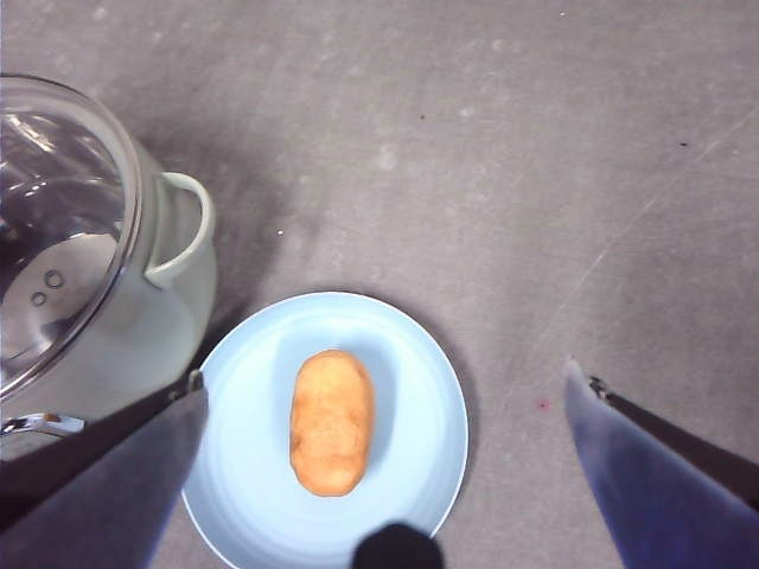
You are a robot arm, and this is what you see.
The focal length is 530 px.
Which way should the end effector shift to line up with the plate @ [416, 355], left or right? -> Pretty sure it's right.
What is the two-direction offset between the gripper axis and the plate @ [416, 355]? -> Move the gripper 21 mm right and 121 mm down.
